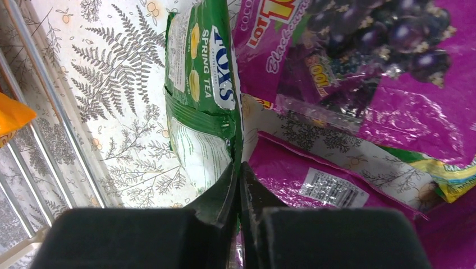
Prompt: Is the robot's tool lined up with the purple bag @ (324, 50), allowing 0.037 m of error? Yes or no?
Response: no

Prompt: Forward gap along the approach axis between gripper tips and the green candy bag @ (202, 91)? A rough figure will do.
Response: ~0.02 m

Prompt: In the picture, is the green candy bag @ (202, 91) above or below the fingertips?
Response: above

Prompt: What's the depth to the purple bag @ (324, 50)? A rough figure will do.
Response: ~0.12 m

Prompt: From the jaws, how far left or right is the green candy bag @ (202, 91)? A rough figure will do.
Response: left: 0.02 m

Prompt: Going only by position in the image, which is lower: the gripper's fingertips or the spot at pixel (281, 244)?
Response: the spot at pixel (281, 244)

